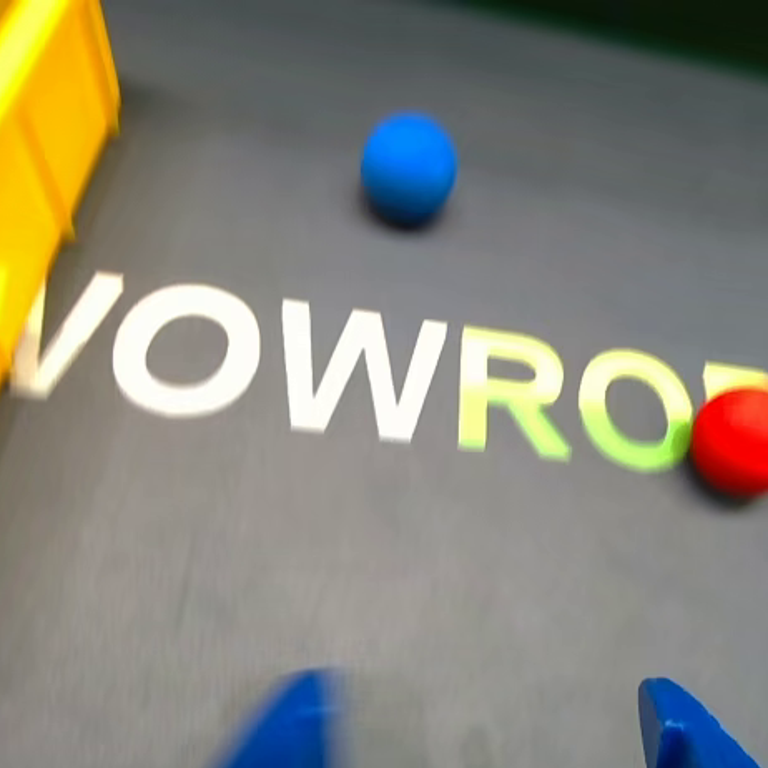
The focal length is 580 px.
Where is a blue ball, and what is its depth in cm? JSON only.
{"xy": [408, 165], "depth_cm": 18.3}
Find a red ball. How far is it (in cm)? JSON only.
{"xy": [750, 439], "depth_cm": 16.7}
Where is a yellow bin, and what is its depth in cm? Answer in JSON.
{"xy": [5, 215], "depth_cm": 13.6}
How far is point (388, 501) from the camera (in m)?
0.16
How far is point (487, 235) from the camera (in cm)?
21.1
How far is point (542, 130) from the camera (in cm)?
24.3
